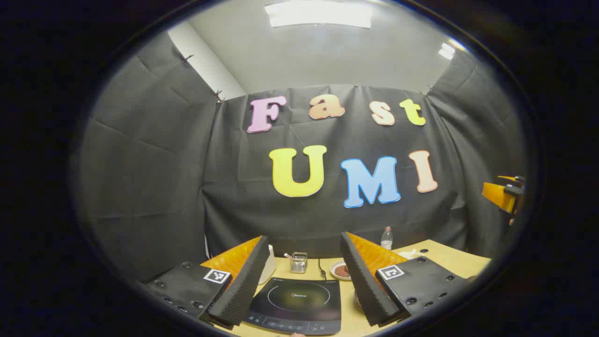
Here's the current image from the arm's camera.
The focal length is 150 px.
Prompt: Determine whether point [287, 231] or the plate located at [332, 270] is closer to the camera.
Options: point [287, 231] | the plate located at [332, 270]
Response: the plate located at [332, 270]

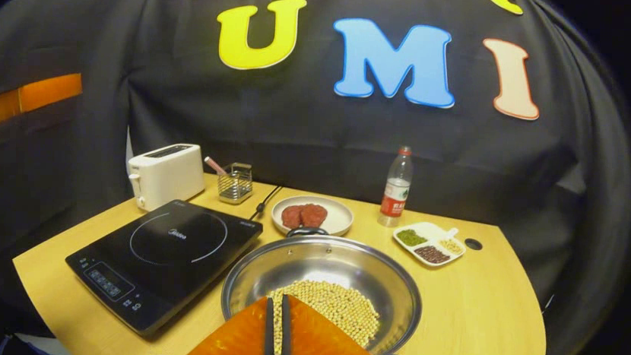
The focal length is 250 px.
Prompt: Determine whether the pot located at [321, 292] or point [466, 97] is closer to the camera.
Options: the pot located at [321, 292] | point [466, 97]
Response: the pot located at [321, 292]

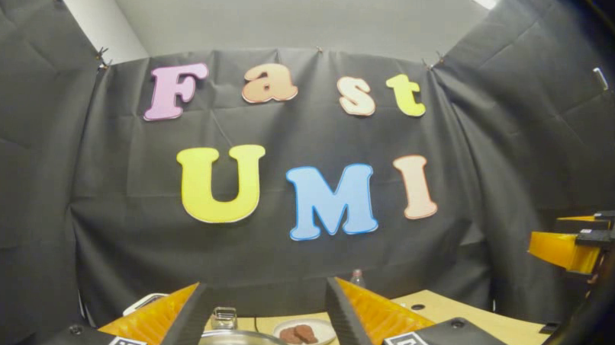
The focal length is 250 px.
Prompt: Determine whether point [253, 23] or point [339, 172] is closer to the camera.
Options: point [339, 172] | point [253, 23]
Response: point [339, 172]

